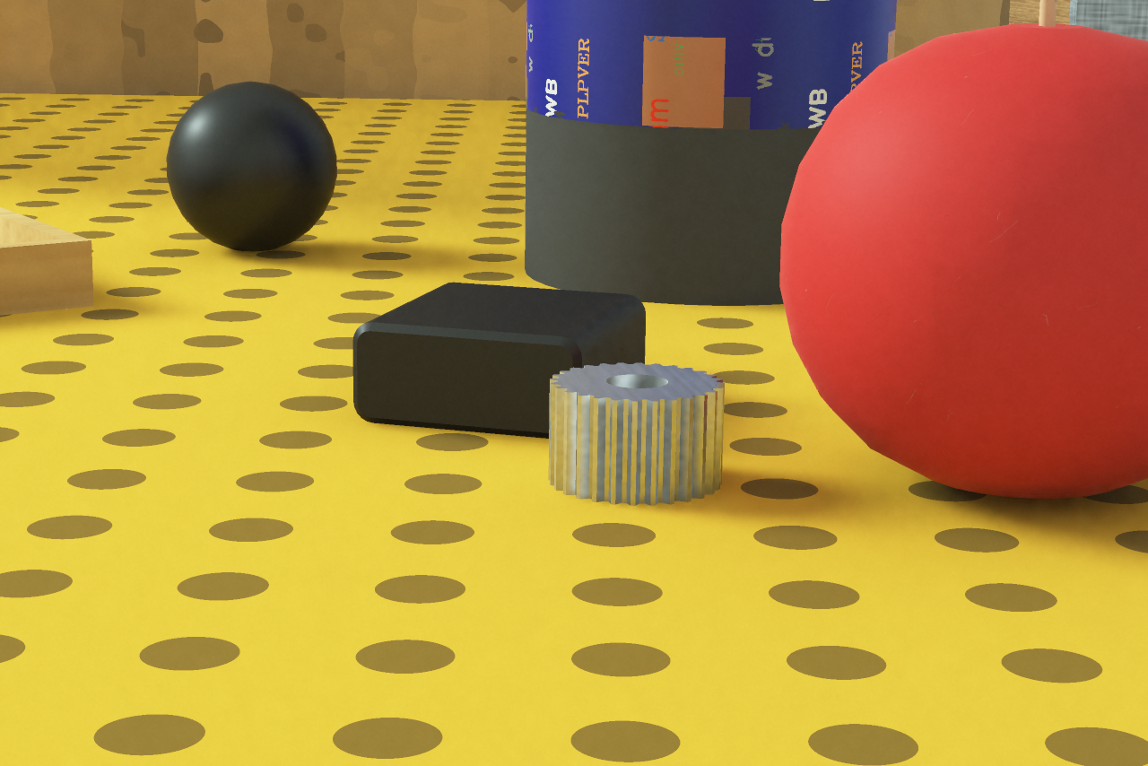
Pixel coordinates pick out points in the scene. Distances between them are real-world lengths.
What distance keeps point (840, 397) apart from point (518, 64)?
626mm

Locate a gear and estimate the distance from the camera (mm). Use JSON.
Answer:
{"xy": [636, 433], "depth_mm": 344}

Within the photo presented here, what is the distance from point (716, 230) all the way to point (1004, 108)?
0.184 metres

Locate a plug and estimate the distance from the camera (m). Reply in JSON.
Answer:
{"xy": [487, 354], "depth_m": 0.385}

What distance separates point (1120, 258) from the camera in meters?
0.314

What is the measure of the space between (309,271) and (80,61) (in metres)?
0.446

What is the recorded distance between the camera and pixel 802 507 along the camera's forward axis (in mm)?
347

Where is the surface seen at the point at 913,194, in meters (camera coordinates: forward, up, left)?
(0.323, 0.027, -0.049)

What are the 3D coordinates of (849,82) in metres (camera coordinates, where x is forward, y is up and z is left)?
(0.508, 0.068, -0.063)

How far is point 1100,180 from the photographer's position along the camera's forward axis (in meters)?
0.315

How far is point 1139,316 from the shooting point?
31.6 centimetres

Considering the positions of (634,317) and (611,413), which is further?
(634,317)

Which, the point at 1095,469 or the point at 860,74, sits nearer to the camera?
the point at 1095,469

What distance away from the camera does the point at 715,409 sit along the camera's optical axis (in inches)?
13.78

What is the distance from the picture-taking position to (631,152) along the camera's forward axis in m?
0.504

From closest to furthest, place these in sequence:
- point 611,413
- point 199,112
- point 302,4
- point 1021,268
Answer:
point 1021,268 → point 611,413 → point 199,112 → point 302,4

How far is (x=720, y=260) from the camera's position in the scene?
1.658ft

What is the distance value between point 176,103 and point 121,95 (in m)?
0.041

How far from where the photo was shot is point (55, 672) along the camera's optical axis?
0.271m
